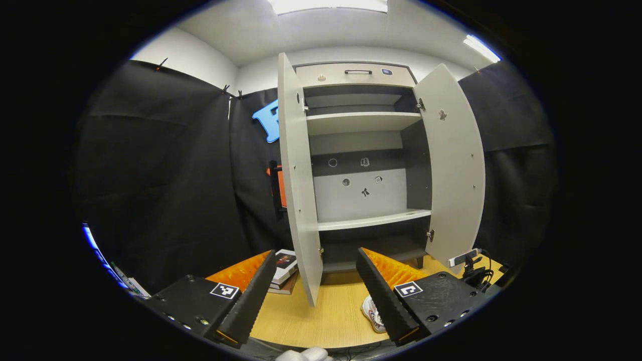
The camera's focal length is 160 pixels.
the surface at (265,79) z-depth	106 cm
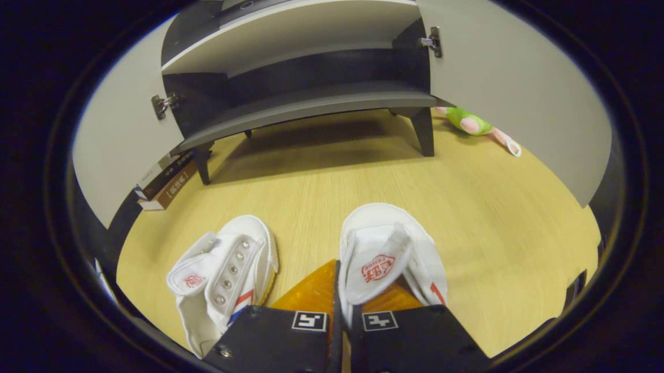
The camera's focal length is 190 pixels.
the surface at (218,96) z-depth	37 cm
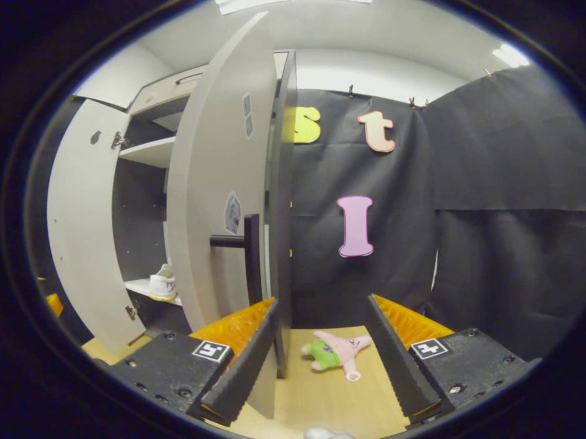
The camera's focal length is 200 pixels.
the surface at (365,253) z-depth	85 cm
